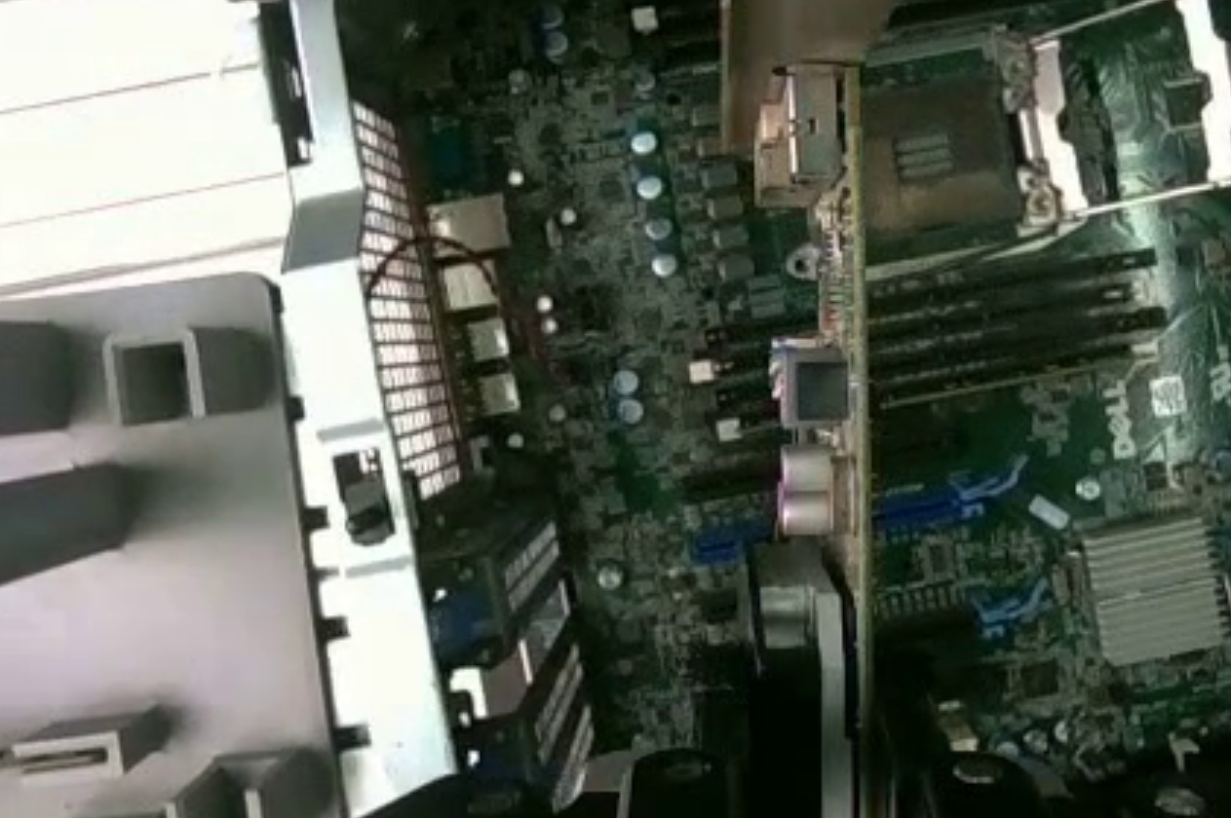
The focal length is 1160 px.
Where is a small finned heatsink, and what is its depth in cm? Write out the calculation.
Location: (1150, 588)
Opposite edges: (1141, 522), (1168, 657)
Size in the image = √((1168 - 1141)² + (657 - 522)²) = 138 px
Physical size ≈ 4.7 cm
Depth = focal length × physical size / size in the image = 1160 × 4.7 / 138 = 39.5 cm
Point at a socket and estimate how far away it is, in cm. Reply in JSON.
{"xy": [983, 144], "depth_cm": 38.6}
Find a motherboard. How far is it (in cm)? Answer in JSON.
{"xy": [603, 246], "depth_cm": 38.7}
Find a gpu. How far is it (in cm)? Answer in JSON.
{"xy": [808, 623], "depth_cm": 14.4}
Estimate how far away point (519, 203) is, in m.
0.39
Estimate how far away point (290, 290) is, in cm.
23.8
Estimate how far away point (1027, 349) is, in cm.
38.8
